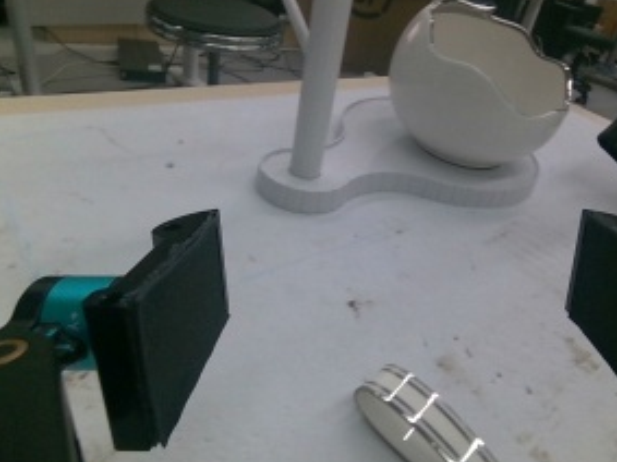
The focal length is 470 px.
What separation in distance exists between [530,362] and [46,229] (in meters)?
0.243

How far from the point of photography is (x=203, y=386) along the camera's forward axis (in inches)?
7.25

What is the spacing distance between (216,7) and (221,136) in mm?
963

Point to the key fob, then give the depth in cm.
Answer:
(432,434), 15.7 cm

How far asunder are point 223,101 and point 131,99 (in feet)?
0.235

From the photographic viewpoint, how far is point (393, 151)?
351 mm

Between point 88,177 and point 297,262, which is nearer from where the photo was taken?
point 297,262

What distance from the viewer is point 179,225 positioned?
0.096 meters

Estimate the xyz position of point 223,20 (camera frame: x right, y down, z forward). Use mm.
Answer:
(-189, -477, 1096)

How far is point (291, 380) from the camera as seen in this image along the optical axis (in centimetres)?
19.1

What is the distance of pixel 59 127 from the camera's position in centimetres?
33.0

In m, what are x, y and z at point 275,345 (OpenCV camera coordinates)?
(-0.013, 0.049, 0.205)

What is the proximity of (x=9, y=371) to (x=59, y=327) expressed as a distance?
0.016m

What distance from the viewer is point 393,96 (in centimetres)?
34.6

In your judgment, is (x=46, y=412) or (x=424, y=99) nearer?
(x=46, y=412)

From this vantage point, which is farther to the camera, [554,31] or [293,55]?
[554,31]

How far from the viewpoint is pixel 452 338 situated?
22.2 centimetres

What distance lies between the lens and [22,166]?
11.26 inches

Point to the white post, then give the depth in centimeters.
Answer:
(323, 70), 26.3 centimeters
